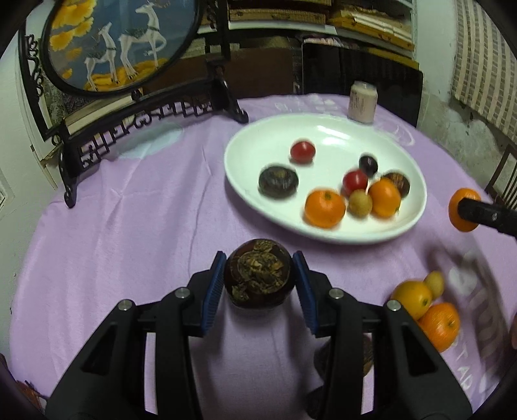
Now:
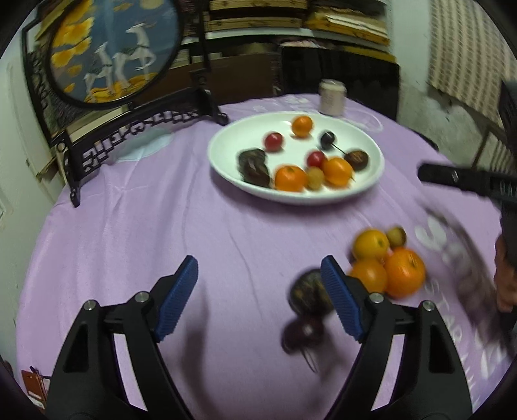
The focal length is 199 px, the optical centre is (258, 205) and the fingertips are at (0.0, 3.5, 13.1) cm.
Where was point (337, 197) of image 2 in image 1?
[378, 238]
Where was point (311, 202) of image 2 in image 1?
[348, 242]
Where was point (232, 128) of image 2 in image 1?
[253, 129]
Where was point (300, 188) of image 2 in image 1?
[337, 221]
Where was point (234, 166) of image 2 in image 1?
[254, 183]
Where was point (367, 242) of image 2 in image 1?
[411, 298]
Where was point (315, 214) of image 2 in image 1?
[351, 253]
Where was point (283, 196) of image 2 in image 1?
[315, 233]
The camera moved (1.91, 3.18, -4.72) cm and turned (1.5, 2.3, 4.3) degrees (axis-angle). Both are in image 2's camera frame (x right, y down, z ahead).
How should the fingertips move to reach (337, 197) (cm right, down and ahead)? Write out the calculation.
Match in image 1: (378, 238)
Lens distortion: too large to triangulate
Depth by eye ≈ 18.8 cm
Right of the camera ≈ 7.8 cm
Down from the camera ≈ -0.8 cm
Offset = (right, down, depth) - fingertips = (7.8, -0.8, 18.8) - (0.0, 3.5, 13.1) = (7.8, -4.3, 5.7) cm
Would closing now pinch that exact spot? no
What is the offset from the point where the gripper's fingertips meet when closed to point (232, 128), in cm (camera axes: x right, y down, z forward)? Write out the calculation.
Match in image 1: (253, 129)
Lens distortion: small
Without the rotation = (253, 129) rotated by (-1.5, -2.3, -4.3) degrees = (240, 136)
Parallax in x = 240 - 232 = 8 px, too small to triangulate
Depth by eye ≈ 32.5 cm
Right of the camera ≈ -4.6 cm
Down from the camera ≈ -13.3 cm
Offset = (right, down, depth) - fingertips = (-4.6, -13.3, 32.5) - (0.0, 3.5, 13.1) = (-4.6, -16.8, 19.4) cm
Would closing now pinch that exact spot? no
